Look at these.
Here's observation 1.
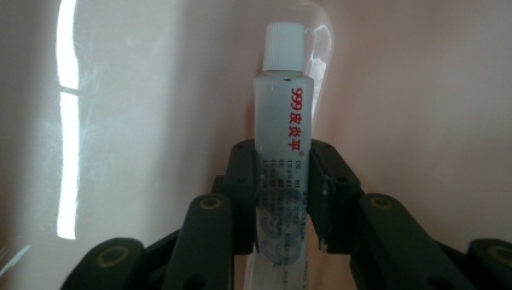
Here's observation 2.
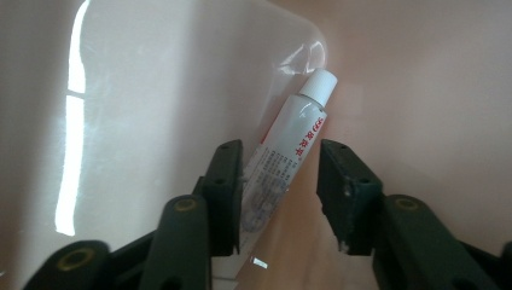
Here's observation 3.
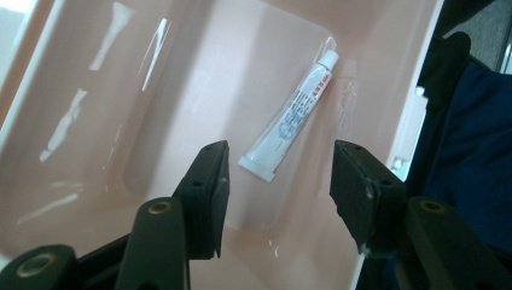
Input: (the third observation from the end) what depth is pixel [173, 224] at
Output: 12.7 cm
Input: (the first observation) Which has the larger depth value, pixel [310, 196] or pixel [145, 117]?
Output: pixel [145, 117]
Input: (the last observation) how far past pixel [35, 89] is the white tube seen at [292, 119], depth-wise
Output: 12.3 cm
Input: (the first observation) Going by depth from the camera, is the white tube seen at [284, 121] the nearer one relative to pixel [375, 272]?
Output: no
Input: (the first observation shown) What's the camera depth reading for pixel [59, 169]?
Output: 10.6 cm
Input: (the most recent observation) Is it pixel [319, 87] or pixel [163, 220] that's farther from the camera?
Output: pixel [319, 87]
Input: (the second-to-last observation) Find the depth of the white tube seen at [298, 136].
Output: 13.2 cm
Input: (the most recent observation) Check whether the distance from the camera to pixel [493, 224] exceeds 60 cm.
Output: no
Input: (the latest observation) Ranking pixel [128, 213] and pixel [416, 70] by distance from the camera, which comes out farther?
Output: pixel [128, 213]
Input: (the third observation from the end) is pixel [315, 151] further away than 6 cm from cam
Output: yes
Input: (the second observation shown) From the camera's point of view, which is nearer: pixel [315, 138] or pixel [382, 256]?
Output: pixel [382, 256]
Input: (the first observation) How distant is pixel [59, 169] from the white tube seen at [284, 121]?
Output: 9.3 cm
